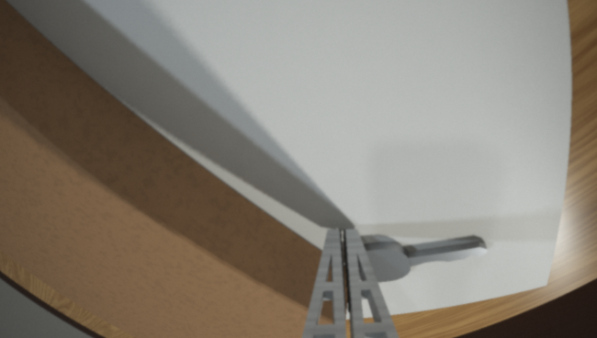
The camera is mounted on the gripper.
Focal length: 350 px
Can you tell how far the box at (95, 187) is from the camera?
8.9 cm.
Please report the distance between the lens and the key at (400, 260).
13.0 cm.
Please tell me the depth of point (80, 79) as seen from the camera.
9.3 cm.
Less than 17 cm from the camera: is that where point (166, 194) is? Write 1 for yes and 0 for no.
1
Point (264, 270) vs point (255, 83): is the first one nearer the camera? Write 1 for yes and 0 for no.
0
